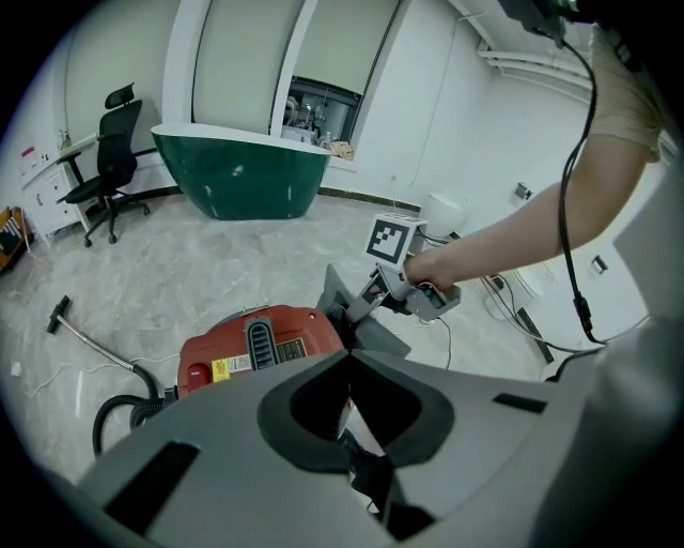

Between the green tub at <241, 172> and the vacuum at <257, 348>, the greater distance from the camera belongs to the green tub.
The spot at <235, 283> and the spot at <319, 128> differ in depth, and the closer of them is the spot at <235, 283>.
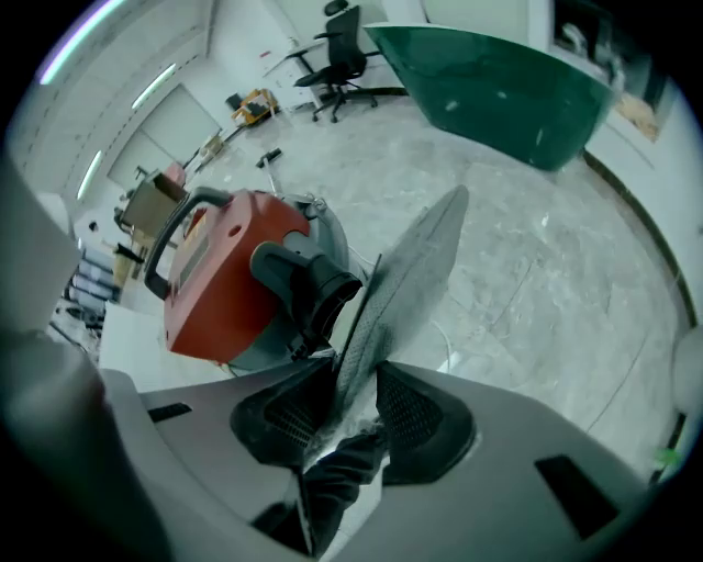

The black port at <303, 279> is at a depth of 0.13 metres.
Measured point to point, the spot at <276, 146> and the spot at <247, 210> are 1.92 metres apart.
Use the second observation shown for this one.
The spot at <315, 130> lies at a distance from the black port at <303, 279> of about 1.75 metres.
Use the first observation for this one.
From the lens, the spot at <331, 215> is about 1.42 metres away.
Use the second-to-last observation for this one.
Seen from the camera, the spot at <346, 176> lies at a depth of 1.64 metres.
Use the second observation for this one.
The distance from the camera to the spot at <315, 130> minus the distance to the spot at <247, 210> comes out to 1.06 metres.
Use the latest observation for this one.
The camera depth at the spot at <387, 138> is 0.80 metres.
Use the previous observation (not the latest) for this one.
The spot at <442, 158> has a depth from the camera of 1.72 metres.
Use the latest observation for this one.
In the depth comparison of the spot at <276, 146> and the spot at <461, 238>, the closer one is the spot at <461, 238>.
